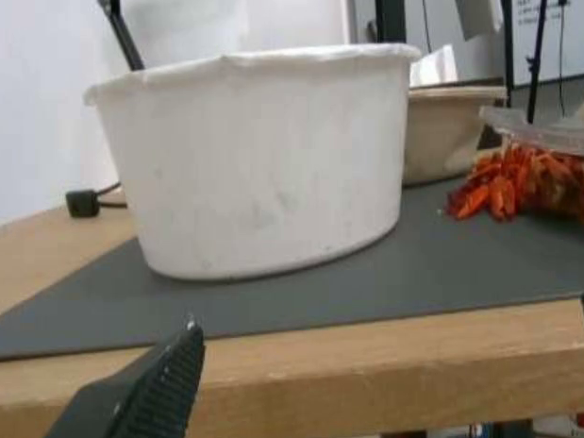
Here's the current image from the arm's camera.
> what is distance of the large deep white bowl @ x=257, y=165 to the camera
About 250 mm
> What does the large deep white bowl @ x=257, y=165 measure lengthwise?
About 185 mm
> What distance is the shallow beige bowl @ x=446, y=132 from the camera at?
About 460 mm
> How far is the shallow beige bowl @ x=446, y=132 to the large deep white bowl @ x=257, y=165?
About 264 mm
